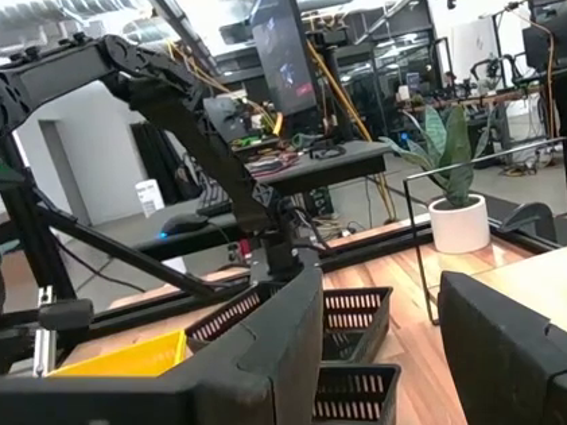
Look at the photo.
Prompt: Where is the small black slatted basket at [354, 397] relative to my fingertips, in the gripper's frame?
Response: left: 0.1 in, down: 9.6 in and forward: 8.5 in

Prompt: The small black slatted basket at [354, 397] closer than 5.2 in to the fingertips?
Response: no

